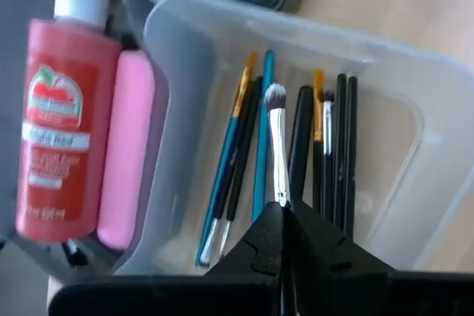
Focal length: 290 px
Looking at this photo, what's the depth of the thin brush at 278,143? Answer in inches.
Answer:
5.0in
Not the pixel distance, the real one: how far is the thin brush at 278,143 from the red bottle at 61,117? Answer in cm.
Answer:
13.2cm
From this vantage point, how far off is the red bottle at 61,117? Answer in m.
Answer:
0.168m
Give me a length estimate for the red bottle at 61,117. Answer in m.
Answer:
0.138m
